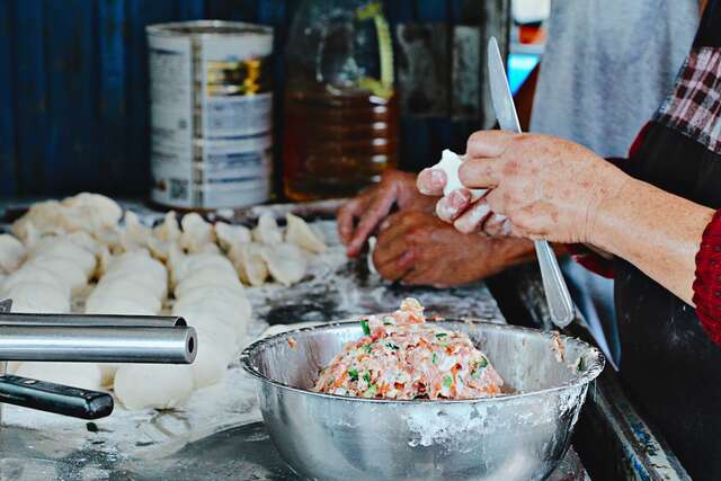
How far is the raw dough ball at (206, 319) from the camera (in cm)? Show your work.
Endpoints: (172, 313), (251, 316)
Actual size ≈ 14.2 cm
Size in pixels = √((251 - 172)² + (316 - 313)²) = 79 px
Focal length ≈ 1080 px
Depth = focal length × actual size / size in pixels = 1080 × 14.2 / 79 = 194.1 cm
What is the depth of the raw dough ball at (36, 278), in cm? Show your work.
Endpoints: (0, 286), (71, 289)
Actual size ≈ 13.6 cm
Size in pixels = √((71 - 0)² + (289 - 286)²) = 71 px
Depth = focal length × actual size / size in pixels = 1080 × 13.6 / 71 = 206.9 cm
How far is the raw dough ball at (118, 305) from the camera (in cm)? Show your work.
Endpoints: (85, 305), (161, 306)
Actual size ≈ 13.5 cm
Size in pixels = √((161 - 85)² + (306 - 305)²) = 76 px
Depth = focal length × actual size / size in pixels = 1080 × 13.5 / 76 = 191.8 cm
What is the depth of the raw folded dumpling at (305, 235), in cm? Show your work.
Endpoints: (286, 226), (326, 247)
Actual size ≈ 10.8 cm
Size in pixels = √((326 - 286)² + (247 - 226)²) = 45 px
Depth = focal length × actual size / size in pixels = 1080 × 10.8 / 45 = 259.2 cm
